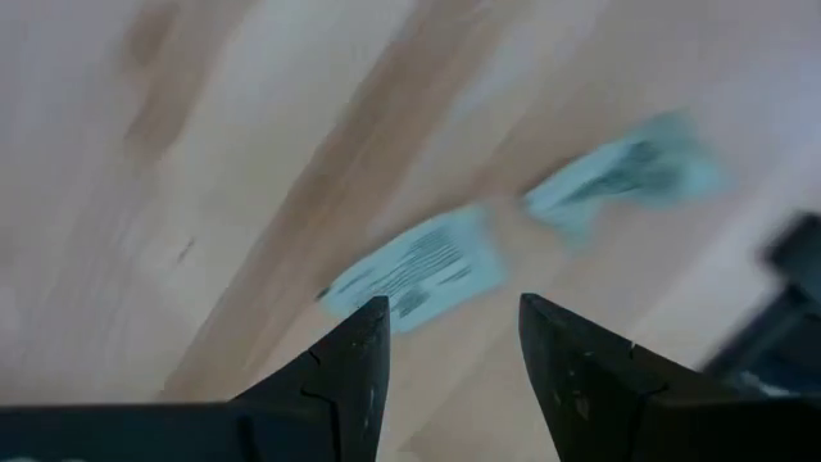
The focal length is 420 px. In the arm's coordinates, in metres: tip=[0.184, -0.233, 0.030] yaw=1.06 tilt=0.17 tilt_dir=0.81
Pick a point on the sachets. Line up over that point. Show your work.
Sachets: at (417, 267)
Where the gripper would land: (421, 239)
Offset right in the picture ≈ -0.002 m
Offset up in the picture ≈ -0.011 m
Picture right, in the arm's axes = (cos(yaw), sin(yaw)) = (cos(1.06), sin(1.06)) = (0.489, 0.872)
Picture up, in the arm's axes = (-sin(yaw), cos(yaw)) = (-0.872, 0.489)
Move = offset right × picture right + offset up × picture up = -0.002 × (0.489, 0.872) + (-0.011) × (-0.872, 0.489) = (0.009, -0.007) m
New position = tip + move = (0.184, -0.233) + (0.009, -0.007) = (0.193, -0.240) m
Length of the move = √(0.009² + (-0.007)²) = 0.011 m
Lined up to begin with (within 0.02 m)? 0.011 < 0.02, so yes
